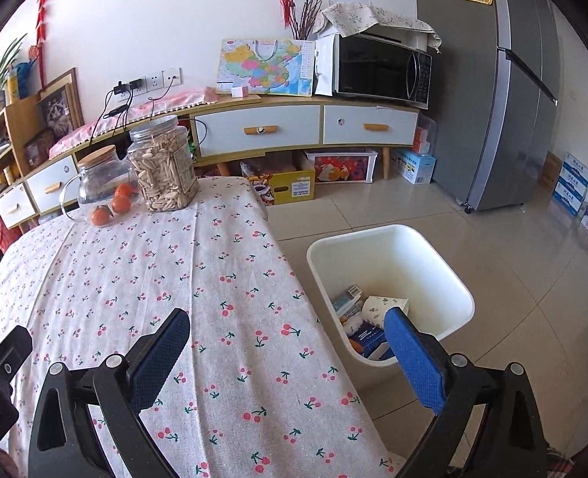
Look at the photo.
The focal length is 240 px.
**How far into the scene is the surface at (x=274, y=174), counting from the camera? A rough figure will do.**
Approx. 88 centimetres.

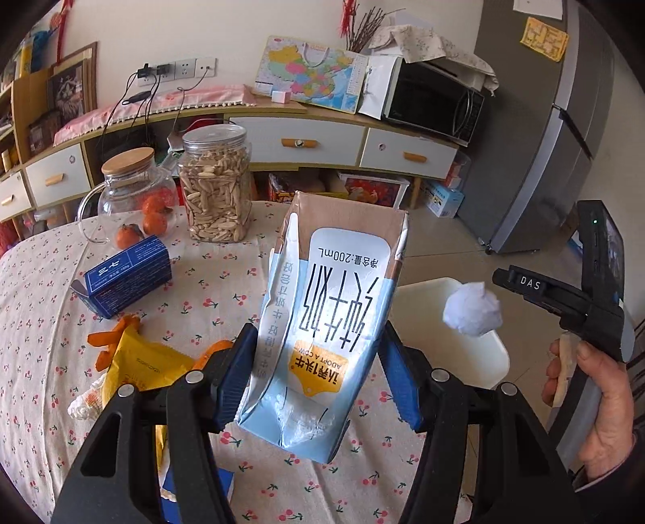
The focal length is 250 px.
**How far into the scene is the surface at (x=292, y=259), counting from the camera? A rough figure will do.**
Approx. 10 centimetres.

